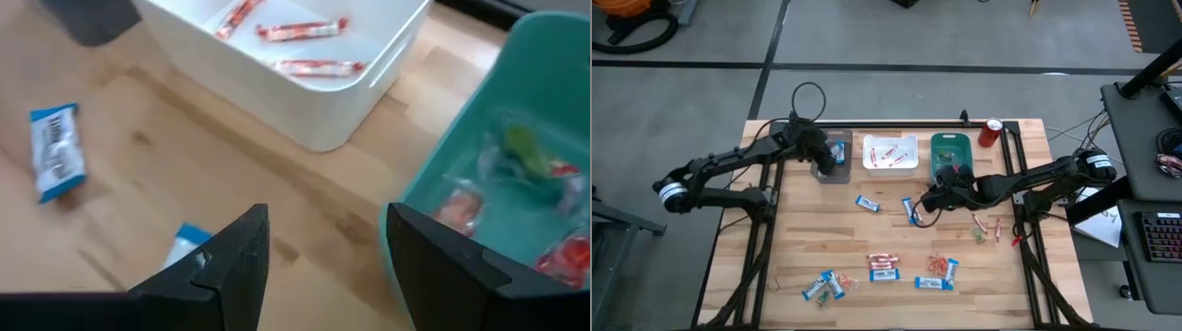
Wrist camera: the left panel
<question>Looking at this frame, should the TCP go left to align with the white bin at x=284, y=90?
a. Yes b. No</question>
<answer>a</answer>
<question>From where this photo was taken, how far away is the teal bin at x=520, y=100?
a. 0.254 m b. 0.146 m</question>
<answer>a</answer>
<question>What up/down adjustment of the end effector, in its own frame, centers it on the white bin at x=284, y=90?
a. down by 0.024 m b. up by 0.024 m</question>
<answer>b</answer>
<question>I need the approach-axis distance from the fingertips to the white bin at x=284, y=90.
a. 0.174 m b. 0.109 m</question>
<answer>b</answer>
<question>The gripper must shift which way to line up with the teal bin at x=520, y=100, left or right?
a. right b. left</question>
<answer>a</answer>
